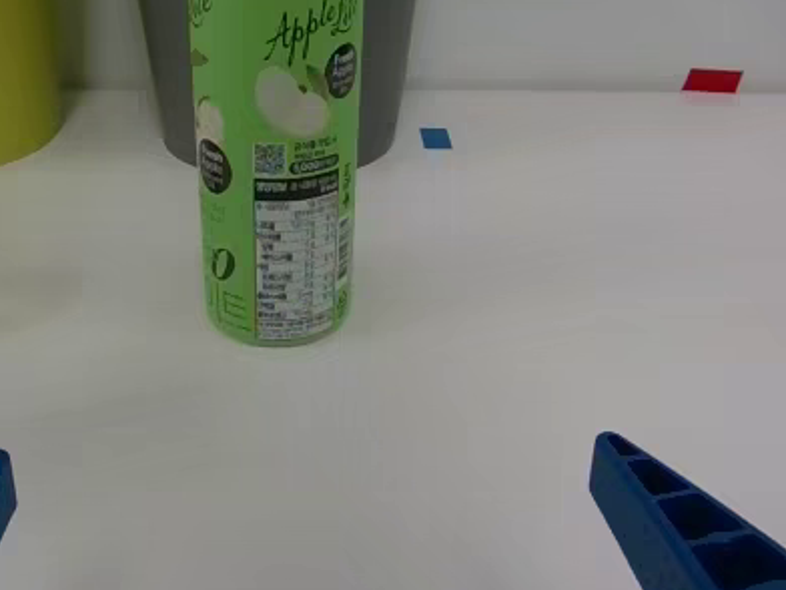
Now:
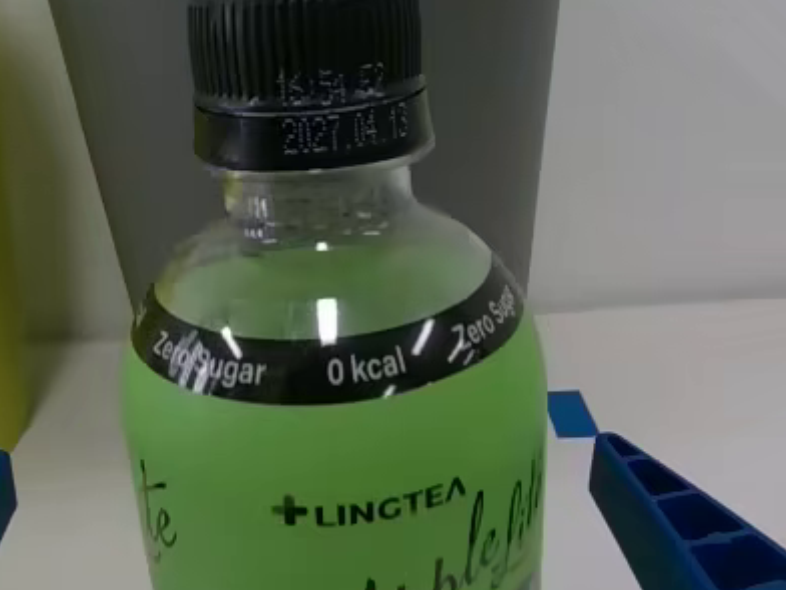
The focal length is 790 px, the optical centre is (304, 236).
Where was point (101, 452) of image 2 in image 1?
[114, 145]
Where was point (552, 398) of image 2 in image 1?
[425, 130]
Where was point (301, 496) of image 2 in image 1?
out of view
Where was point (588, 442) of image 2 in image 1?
[443, 151]
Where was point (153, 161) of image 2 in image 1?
out of view
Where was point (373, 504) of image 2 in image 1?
out of view
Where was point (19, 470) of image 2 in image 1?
[57, 151]
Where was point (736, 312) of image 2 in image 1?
[570, 96]
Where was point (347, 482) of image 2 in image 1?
out of view
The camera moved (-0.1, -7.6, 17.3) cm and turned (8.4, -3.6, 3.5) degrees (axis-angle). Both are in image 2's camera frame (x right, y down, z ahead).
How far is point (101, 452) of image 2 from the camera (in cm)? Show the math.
In image 1: (114, 145)
Lens distortion: small
With the camera's turn undone = (114, 145) rotated by (-8.4, 3.6, -3.5) degrees = (165, 272)
Disparity in y = 272 - 452 = -180 px
Pixels from centre = 272 - 236 = 36 px
Depth = (focal length · move down - pixels from centre · move ahead) / disparity = (790 · (-7.6) - 36 · 17.3) / (-180) = (-6004 - 622.8) / (-180) = -6626.8 / (-180) = 36.8 cm
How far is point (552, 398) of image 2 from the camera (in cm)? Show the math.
In image 1: (425, 130)
Lens distortion: small
With the camera's turn undone = (425, 130) rotated by (-8.4, 3.6, -3.5) degrees = (472, 237)
Disparity in y = 237 - 398 = -161 px
Pixels from centre = 237 - 236 = 1 px
Depth = (focal length · move down - pixels from centre · move ahead) / disparity = (790 · (-7.6) - 1 · 17.3) / (-161) = (-6004 - 17.3) / (-161) = -6021.3 / (-161) = 37.4 cm
